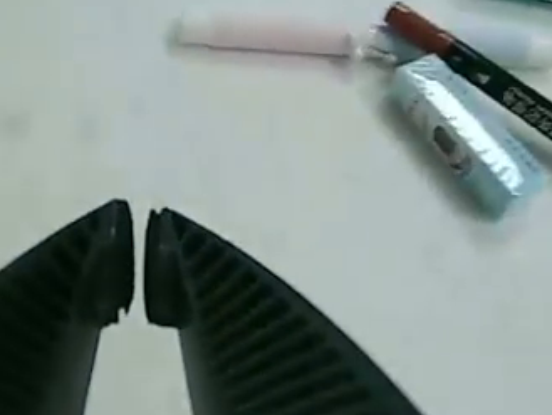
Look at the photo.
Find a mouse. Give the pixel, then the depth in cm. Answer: no mouse visible
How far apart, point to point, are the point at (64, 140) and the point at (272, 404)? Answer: 20cm
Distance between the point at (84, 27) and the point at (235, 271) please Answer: 21cm
